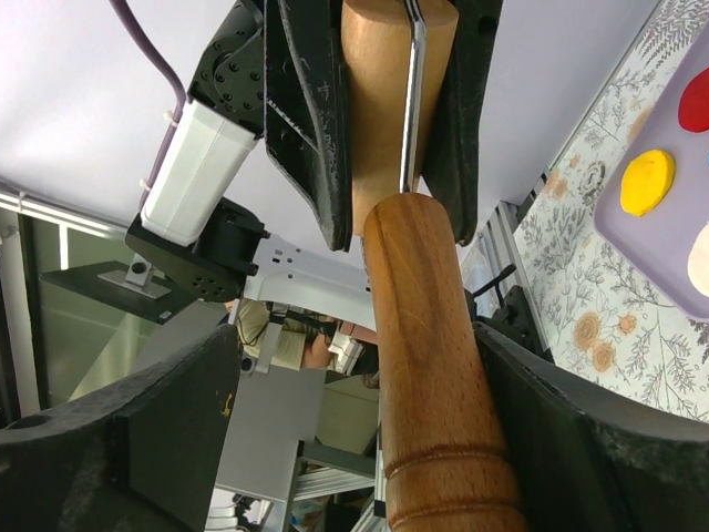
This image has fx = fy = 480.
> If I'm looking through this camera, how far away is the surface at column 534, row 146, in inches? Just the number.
29.3
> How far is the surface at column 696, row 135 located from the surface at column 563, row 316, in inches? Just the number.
8.5
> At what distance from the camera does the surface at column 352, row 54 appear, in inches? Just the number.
6.4
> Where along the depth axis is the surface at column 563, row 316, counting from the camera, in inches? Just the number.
20.8
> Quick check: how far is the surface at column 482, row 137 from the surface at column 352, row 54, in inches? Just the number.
24.7
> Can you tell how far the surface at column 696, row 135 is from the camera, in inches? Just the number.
16.3
